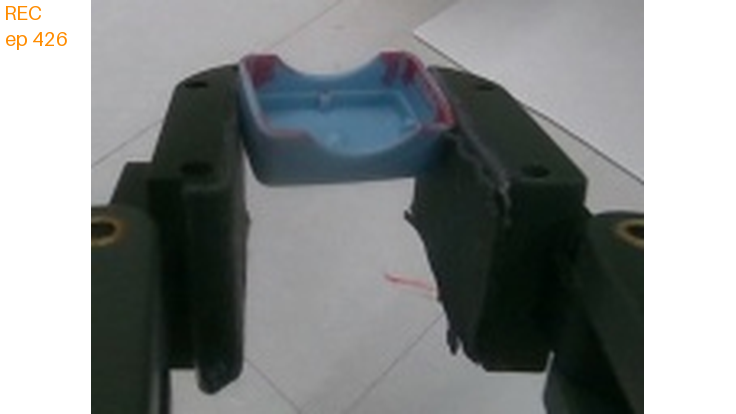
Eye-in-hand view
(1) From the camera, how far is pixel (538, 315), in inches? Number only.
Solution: 3.7
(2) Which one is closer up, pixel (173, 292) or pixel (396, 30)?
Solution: pixel (173, 292)
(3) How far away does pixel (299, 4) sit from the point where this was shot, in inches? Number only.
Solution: 8.8
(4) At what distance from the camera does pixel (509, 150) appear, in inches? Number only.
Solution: 3.6
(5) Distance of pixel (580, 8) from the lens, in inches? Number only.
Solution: 9.2
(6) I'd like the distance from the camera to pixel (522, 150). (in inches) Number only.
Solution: 3.7
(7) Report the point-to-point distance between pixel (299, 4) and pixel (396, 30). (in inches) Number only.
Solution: 1.3
